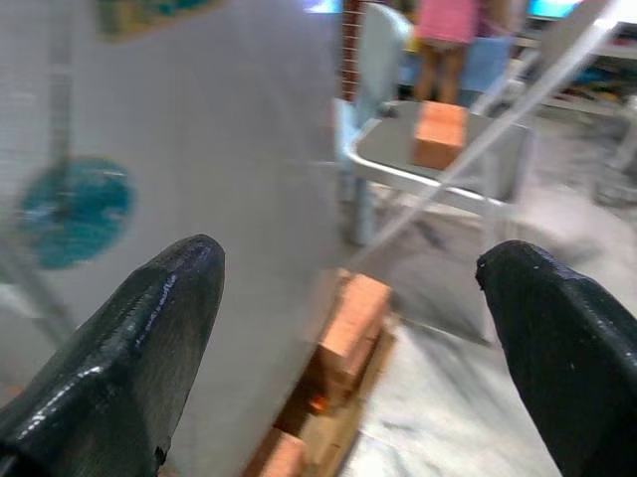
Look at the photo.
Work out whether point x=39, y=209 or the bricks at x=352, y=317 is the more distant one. bricks at x=352, y=317
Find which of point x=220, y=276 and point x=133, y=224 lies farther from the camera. point x=133, y=224
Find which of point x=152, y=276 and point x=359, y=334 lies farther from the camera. point x=359, y=334
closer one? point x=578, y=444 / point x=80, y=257 point x=578, y=444
